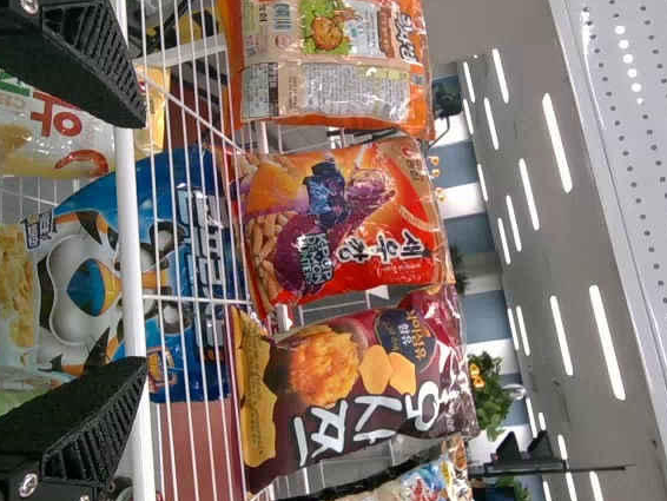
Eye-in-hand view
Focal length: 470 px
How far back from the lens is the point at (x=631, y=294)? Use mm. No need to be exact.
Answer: 450
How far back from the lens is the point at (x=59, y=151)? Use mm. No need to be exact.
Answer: 492
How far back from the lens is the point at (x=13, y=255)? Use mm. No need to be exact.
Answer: 462
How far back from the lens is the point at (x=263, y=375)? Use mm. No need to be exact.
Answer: 389
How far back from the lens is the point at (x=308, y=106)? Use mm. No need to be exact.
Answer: 470
